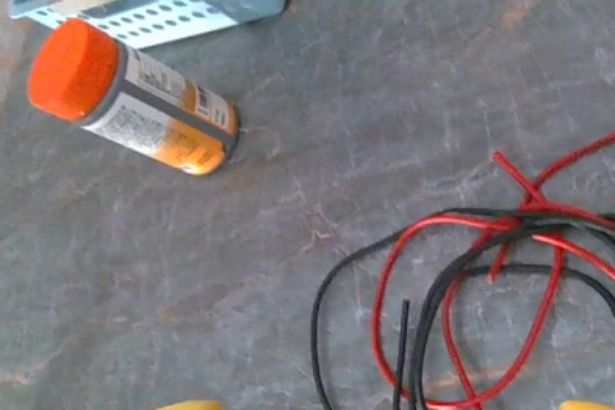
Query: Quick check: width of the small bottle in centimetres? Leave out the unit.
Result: 4.9
